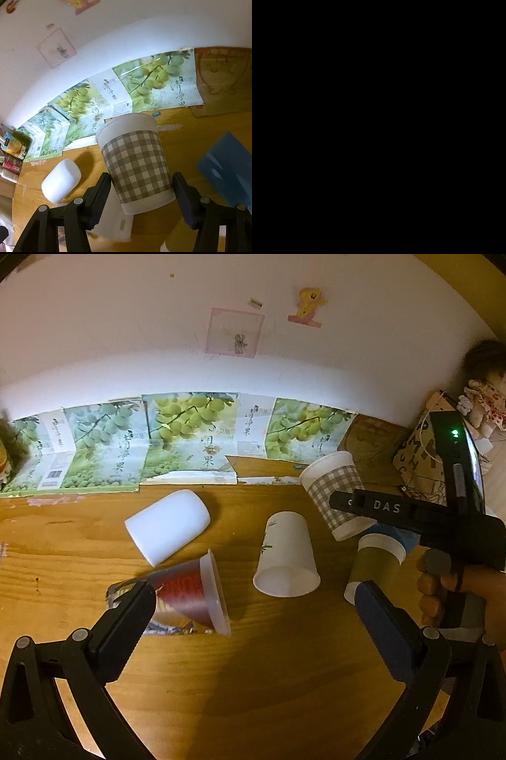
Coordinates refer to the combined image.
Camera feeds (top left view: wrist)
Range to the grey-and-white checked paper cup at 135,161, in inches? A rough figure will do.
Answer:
Roughly 4 inches.
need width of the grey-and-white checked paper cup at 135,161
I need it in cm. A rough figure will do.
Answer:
Just about 5 centimeters.
